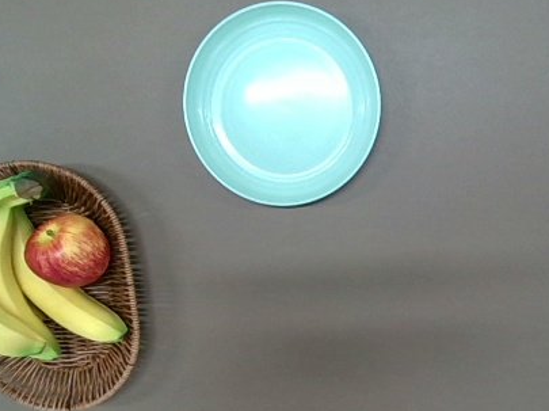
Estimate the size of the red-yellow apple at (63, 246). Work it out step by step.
Real size ≈ 7.5 cm
Endpoints: (41, 224), (95, 278)
Size in pixels = sqrt((95 - 41)^2 + (278 - 224)^2) = 76 px
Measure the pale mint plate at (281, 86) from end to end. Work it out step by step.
Real size ≈ 19.9 cm
Endpoints: (281, 2), (281, 205)
Size in pixels = 205 - 2 = 203 px
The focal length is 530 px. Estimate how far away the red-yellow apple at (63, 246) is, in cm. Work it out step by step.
Depth = focal length * real size / size in pixels = 530 * 7.5 / 76 = 52.3 cm
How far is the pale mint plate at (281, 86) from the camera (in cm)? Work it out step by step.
Depth = focal length * real size / size in pixels = 530 * 19.9 / 203 = 52.0 cm
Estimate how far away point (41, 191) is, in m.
0.51
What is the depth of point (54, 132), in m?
0.57
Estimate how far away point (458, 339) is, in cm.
57.7
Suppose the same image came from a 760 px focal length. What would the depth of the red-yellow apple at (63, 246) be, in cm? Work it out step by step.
Depth = focal length * real size / size in pixels = 760 * 7.5 / 76 = 75.0 cm
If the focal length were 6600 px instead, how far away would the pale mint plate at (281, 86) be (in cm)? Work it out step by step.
Depth = focal length * real size / size in pixels = 6600 * 19.9 / 203 = 647.0 cm
